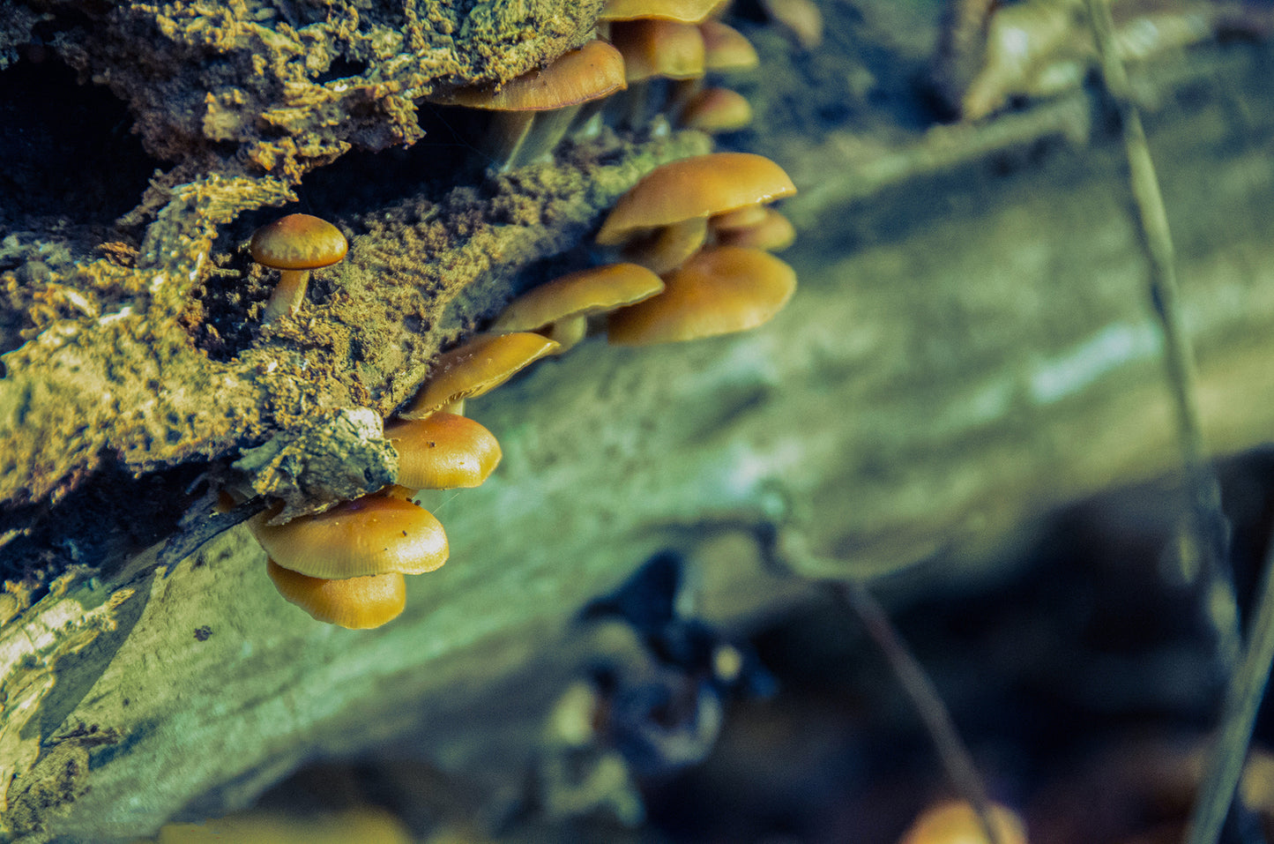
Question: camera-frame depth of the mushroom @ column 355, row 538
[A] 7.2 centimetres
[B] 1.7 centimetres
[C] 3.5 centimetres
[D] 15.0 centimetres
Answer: D

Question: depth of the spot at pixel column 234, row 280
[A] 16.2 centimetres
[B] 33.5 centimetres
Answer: A

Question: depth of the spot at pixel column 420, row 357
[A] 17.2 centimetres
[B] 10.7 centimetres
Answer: A

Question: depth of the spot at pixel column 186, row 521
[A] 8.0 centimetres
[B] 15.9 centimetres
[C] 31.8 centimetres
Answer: B

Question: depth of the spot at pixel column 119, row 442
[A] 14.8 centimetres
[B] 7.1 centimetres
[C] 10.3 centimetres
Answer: A

